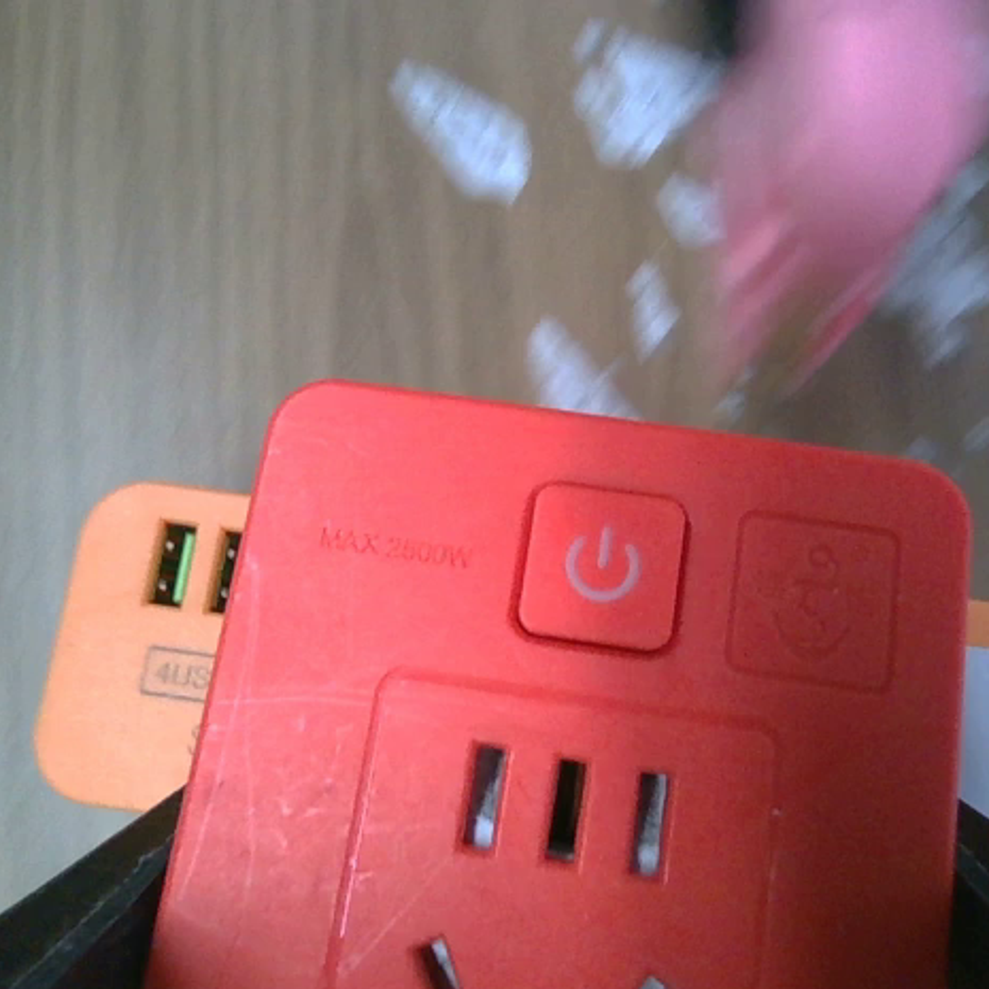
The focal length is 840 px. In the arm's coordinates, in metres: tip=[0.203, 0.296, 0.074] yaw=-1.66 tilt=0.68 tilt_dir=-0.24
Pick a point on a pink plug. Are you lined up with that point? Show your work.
Pink plug: pixel (873, 90)
Where the gripper would land if lowered vertically: (547, 799)
Offset right in the image ≈ 0.045 m
Offset up in the image ≈ 0.092 m
Image right, in the arm's axes = (cos(yaw), sin(yaw)) = (cos(-1.66), sin(-1.66)) = (-0.089, -0.996)
Image up, in the arm's axes = (-sin(yaw), cos(yaw)) = (0.996, -0.089)
Move = offset right × image right + offset up × image up = 0.045 × (-0.089, -0.996) + 0.092 × (0.996, -0.089) = (0.088, -0.053) m
New position = tip + move = (0.203, 0.296) + (0.088, -0.053) = (0.291, 0.243) m
Length of the move = √(0.088² + (-0.053)²) = 0.103 m
Lined up (within 0.02 m)? 0.103 ≥ 0.02, so no
